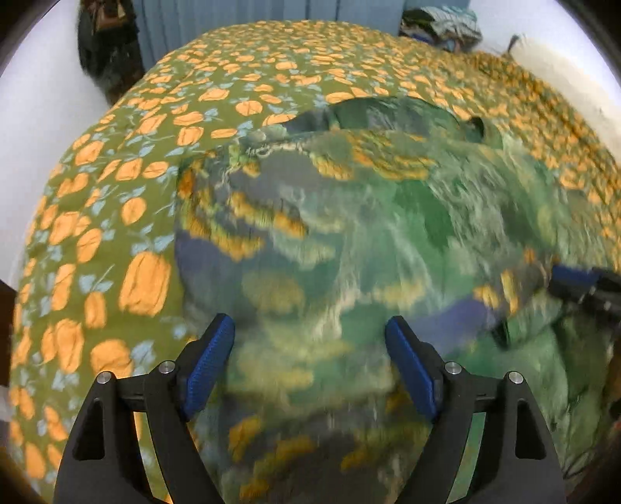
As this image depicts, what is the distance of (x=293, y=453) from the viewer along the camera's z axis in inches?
3.54

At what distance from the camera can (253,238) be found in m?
0.141

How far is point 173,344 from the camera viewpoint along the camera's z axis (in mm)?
125

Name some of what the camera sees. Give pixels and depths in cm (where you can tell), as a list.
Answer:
- dark bag (104, 50)
- blue curtain (223, 9)
- bedspread (128, 202): 17.8 cm
- blurred green garment (349, 240): 13.7 cm

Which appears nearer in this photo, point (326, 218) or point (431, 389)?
point (431, 389)

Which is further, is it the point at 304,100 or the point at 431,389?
the point at 304,100

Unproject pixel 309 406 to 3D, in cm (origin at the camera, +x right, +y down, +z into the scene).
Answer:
(0.1, 7.1, 10.2)

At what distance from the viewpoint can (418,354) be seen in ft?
0.274

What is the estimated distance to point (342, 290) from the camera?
4.94 inches

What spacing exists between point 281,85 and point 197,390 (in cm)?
38.6

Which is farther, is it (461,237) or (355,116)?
(355,116)

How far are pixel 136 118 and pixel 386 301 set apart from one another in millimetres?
427

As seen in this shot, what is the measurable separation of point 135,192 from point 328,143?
185 mm

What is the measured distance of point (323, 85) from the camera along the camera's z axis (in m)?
0.302

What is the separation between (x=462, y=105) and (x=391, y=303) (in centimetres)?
49.3

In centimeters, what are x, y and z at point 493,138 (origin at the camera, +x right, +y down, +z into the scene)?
(25.7, -16.8, 22.8)

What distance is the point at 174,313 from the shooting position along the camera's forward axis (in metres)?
0.135

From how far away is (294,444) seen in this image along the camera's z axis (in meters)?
0.093
